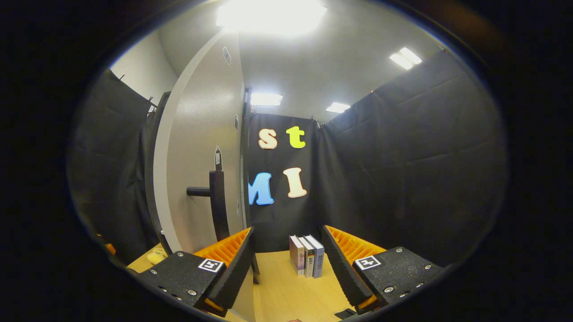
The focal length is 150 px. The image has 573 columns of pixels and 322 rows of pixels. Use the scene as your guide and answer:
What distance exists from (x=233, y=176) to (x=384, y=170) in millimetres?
807

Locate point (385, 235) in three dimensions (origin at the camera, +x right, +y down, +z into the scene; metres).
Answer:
(0.590, 0.488, 0.609)

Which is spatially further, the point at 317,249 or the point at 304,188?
the point at 304,188

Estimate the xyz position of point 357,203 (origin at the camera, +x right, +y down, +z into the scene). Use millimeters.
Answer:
(495, 312, 895)

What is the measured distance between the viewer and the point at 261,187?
1124 millimetres

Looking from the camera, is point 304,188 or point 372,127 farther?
point 304,188

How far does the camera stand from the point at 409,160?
54.7 centimetres

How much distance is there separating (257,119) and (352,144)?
0.937 m

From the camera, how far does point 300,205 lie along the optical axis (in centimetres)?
114.2

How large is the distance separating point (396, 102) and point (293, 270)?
48.67 inches

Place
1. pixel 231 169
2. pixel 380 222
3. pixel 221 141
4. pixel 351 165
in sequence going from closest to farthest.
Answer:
pixel 221 141 < pixel 231 169 < pixel 380 222 < pixel 351 165

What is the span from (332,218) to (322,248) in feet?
1.963

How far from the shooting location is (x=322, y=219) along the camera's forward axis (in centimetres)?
107.3

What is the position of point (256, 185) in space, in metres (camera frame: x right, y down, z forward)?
(-0.245, 0.191, 1.119)

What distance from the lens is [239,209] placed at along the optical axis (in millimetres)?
378

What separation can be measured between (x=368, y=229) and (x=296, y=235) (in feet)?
1.870

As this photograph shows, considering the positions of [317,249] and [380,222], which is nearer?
[317,249]

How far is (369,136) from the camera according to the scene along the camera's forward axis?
0.840 m

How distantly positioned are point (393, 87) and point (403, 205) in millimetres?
795

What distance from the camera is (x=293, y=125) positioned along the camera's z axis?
145.4 centimetres

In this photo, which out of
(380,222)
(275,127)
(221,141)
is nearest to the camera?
(221,141)

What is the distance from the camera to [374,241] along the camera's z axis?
0.668 meters

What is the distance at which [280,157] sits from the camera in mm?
1272
